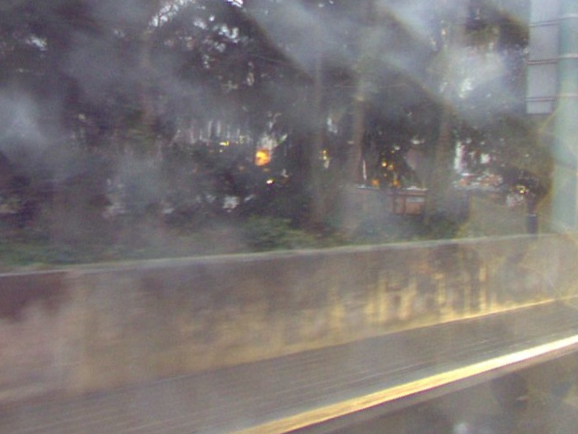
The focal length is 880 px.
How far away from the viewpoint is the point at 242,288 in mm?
6703

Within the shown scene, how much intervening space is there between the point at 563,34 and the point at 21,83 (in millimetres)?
8429

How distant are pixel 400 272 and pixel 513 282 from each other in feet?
7.88

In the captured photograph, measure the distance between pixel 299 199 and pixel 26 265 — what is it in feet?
39.2

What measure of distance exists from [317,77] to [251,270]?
40.6 ft

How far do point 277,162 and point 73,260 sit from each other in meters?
10.9

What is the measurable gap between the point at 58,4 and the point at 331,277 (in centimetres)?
464

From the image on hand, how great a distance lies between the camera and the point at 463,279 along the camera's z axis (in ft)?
31.6

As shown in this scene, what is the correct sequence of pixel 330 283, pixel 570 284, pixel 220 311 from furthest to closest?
pixel 570 284, pixel 330 283, pixel 220 311

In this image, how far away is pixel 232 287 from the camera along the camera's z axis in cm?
664

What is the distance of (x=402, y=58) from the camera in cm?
1703

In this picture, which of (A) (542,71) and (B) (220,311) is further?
(A) (542,71)

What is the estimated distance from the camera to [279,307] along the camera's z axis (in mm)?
7081

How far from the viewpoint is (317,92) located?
1877 centimetres

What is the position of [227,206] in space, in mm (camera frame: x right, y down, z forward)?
(-1513, -250, 21964)

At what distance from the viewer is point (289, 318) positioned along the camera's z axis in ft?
23.6

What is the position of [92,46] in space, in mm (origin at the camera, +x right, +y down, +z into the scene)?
(-1883, -1594, 8415)

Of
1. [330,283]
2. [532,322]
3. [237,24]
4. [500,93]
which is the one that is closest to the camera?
[330,283]

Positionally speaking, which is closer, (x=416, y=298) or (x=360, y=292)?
(x=360, y=292)

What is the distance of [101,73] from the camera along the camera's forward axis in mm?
9567

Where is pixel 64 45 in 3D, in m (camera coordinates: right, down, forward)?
(-2.32, -1.74, 9.03)

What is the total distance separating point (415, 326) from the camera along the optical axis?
348 inches

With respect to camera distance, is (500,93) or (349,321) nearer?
(349,321)
